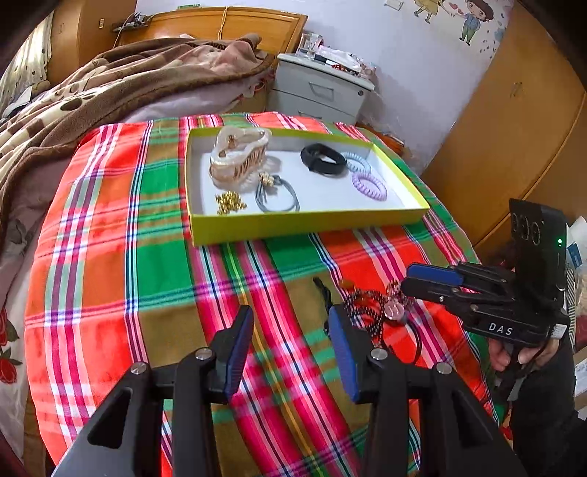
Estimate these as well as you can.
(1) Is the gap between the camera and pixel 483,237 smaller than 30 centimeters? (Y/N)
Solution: N.
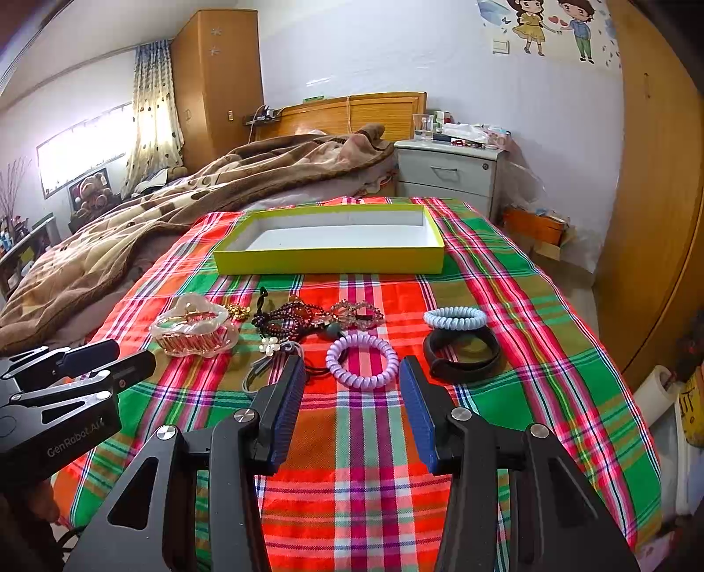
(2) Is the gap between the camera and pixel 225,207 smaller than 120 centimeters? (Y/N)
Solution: Y.
